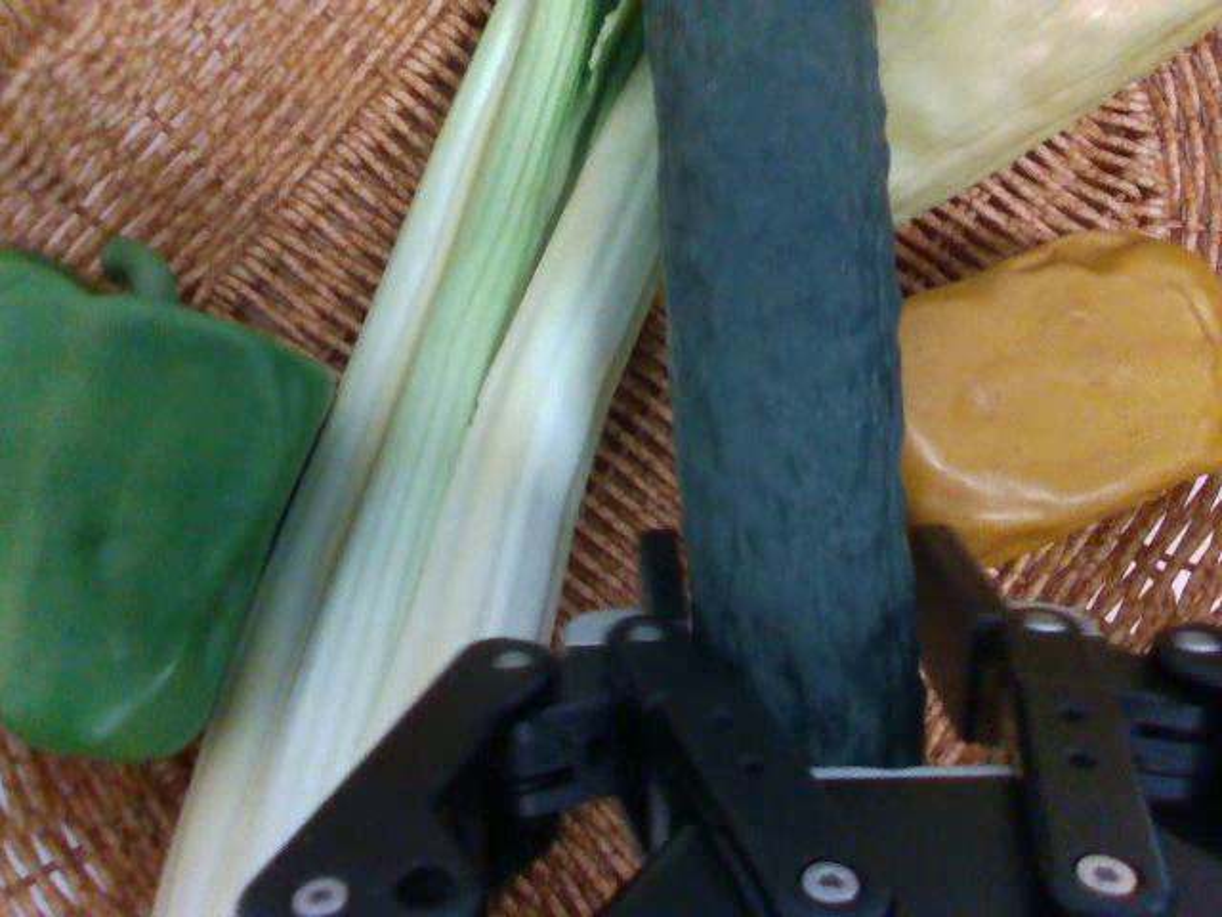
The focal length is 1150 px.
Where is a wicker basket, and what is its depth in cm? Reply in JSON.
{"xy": [252, 134], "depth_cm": 24.6}
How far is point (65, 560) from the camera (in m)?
0.180
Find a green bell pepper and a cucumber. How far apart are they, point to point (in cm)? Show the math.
Green bell pepper: pixel (159, 421), depth ≈ 18.4 cm
Cucumber: pixel (778, 239), depth ≈ 17.2 cm
Gap in the image plane ≈ 10.0 cm
Depth gap = 18.4 − 17.2 = 1.2 cm
Straight-line distance = √(gap in the image plane² + depth gap²) = √(10.0² + 1.2²) = 10.1 cm
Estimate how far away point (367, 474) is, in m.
0.214
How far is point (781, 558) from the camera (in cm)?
16.2
